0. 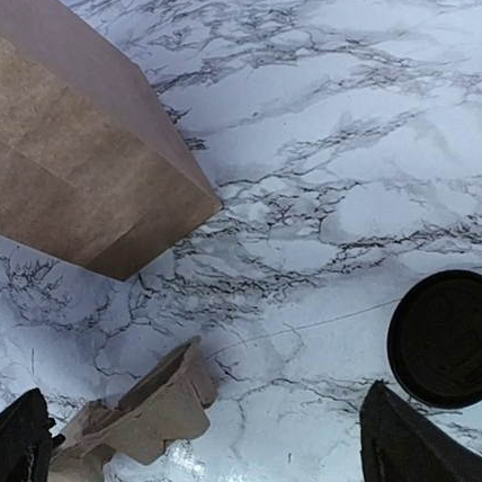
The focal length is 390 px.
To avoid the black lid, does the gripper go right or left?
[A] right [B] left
B
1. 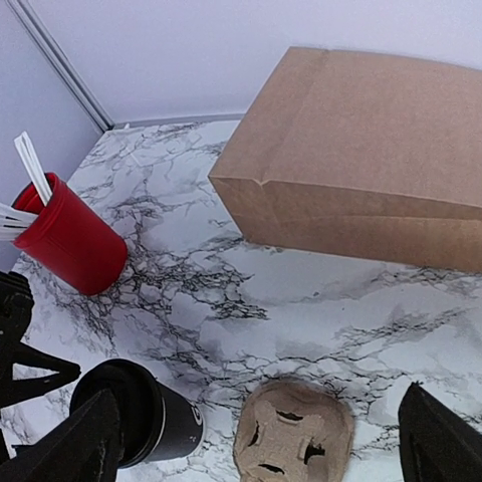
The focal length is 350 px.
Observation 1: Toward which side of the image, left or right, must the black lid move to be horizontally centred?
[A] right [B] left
A
